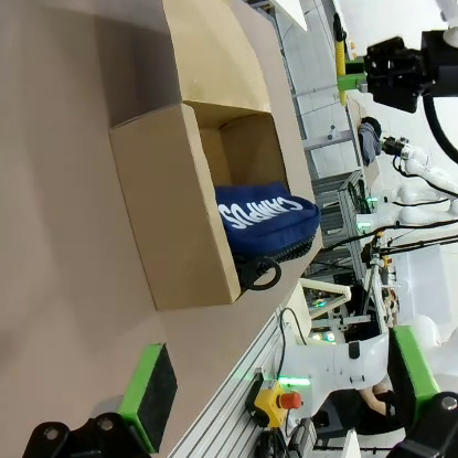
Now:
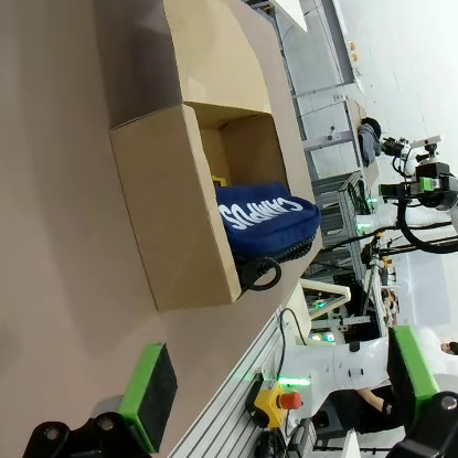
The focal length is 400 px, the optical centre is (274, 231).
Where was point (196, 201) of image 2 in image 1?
[196, 201]
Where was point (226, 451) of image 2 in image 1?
[226, 451]
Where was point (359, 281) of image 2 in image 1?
[359, 281]
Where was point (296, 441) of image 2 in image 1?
[296, 441]
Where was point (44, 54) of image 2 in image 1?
[43, 54]
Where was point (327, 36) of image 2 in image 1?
[327, 36]
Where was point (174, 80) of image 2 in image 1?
[174, 79]
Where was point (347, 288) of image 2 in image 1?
[347, 287]
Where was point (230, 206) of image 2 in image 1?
[229, 206]
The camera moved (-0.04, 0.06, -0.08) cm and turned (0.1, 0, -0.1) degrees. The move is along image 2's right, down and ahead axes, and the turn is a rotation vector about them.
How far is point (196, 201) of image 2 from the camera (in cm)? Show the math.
In image 1: (196, 201)
Lens distortion: small
Corrected for the turn = (196, 201) rotated by (-0.1, 0, 0.1) degrees = (196, 202)
Disparity in y = 202 - 201 = 1 px, too small to triangulate
Estimated depth: about 33.3 cm
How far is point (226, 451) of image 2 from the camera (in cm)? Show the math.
In image 1: (226, 451)
Lens distortion: too large to triangulate
Estimated depth: about 67.4 cm
